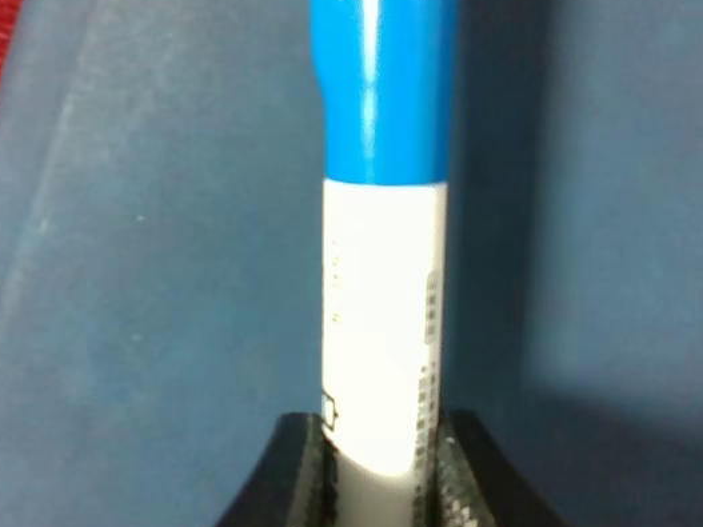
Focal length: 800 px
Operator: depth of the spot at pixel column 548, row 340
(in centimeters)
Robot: approx. 14.0 cm
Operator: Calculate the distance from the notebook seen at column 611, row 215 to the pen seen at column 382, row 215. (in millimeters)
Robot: approx. 57 mm
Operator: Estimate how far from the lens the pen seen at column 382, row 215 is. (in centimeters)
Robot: approx. 9.4 cm
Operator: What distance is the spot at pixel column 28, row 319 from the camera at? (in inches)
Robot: approx. 5.7 in
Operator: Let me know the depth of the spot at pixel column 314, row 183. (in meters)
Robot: approx. 0.137 m
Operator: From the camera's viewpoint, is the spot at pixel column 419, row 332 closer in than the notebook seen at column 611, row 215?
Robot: yes
